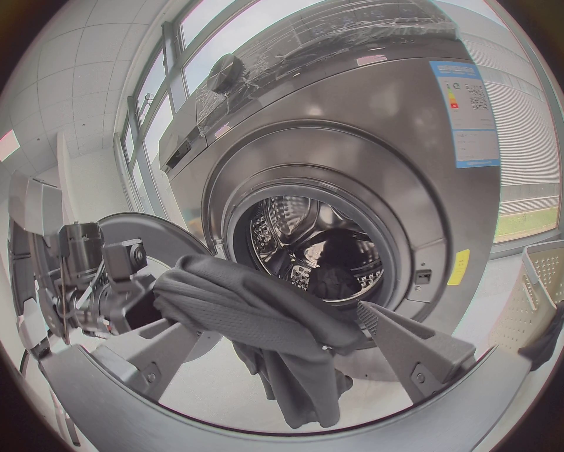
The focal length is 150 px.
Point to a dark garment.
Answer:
(247, 311)

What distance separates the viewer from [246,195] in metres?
0.236

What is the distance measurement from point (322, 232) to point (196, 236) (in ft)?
1.325

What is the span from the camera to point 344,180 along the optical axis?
164 mm

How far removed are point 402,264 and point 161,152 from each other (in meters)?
0.539

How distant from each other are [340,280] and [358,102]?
1.290 ft

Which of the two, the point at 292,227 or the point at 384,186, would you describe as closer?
the point at 384,186

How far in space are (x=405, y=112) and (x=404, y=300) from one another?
9.66 inches

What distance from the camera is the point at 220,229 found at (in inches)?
12.36

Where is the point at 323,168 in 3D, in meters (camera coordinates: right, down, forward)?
(0.048, -0.066, 0.169)

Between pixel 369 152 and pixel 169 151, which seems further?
pixel 169 151

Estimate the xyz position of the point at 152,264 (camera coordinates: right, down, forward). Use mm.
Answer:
(-283, 85, 264)

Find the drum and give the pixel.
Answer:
[283, 217]

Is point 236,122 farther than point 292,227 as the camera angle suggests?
No

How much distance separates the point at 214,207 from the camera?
28.9 centimetres

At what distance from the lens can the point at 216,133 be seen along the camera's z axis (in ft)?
0.664

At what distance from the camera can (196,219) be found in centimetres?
33.6

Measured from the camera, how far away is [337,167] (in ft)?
0.526

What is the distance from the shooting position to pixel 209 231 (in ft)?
1.096

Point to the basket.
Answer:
(538,294)
